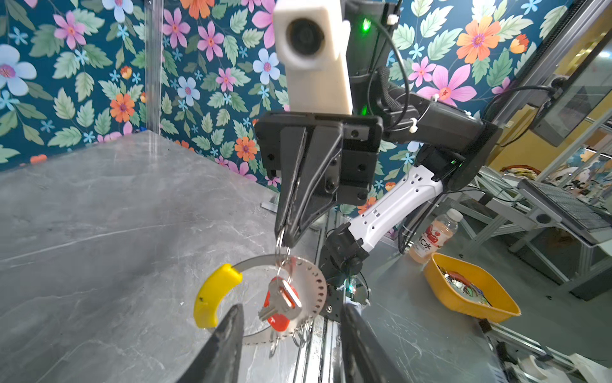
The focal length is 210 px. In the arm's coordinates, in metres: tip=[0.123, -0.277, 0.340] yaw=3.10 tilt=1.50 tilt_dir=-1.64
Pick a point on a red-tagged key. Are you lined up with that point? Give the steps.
Red-tagged key: pixel (281, 304)
Going straight down, the gripper lands: below the picture
Error right in the picture ≈ 0.000 m
Error up in the picture ≈ 0.017 m
Picture right, in the arm's axes = (cos(yaw), sin(yaw)) = (cos(3.10), sin(3.10)) = (-0.999, 0.042)
Picture up, in the arm's axes = (-sin(yaw), cos(yaw)) = (-0.042, -0.999)
Move = error right * picture right + error up * picture up = 0.000 * (-0.999, 0.042) + 0.017 * (-0.042, -0.999) = (-0.001, -0.017) m
Goal = tip + move = (0.123, -0.277) + (-0.001, -0.017) = (0.122, -0.294) m
Distance to move = sqrt((-0.001)^2 + (-0.017)^2) = 0.017 m
Lined up (within 0.02 m)? 0.017 < 0.02, so yes
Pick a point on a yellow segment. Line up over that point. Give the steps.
Yellow segment: pixel (215, 298)
Going straight down, the gripper lands: below the picture
Error right in the picture ≈ -0.035 m
Error up in the picture ≈ 0.034 m
Picture right, in the arm's axes = (cos(yaw), sin(yaw)) = (cos(3.10), sin(3.10)) = (-0.999, 0.042)
Picture up, in the arm's axes = (-sin(yaw), cos(yaw)) = (-0.042, -0.999)
Move = error right * picture right + error up * picture up = -0.035 * (-0.999, 0.042) + 0.034 * (-0.042, -0.999) = (0.034, -0.035) m
Goal = tip + move = (0.123, -0.277) + (0.034, -0.035) = (0.157, -0.312) m
Distance to move = sqrt(0.034^2 + (-0.035)^2) = 0.049 m
Lined up before the move (within 0.02 m)? 0.049 >= 0.02, so no
